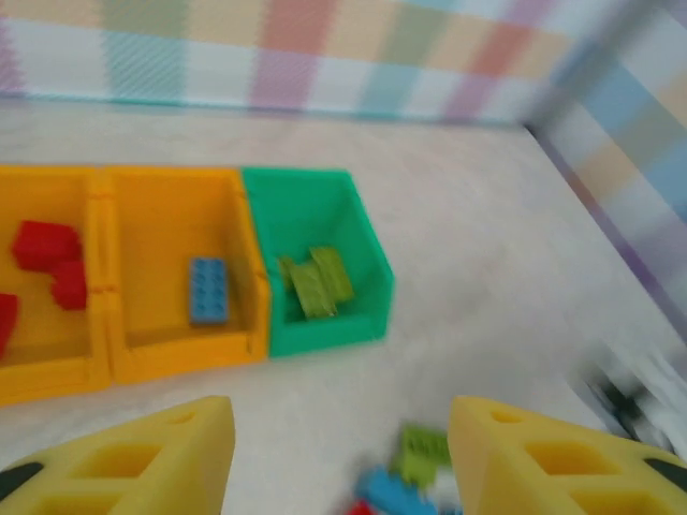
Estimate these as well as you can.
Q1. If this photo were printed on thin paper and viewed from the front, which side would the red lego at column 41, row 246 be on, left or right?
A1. Left.

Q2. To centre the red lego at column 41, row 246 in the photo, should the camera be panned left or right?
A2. Left.

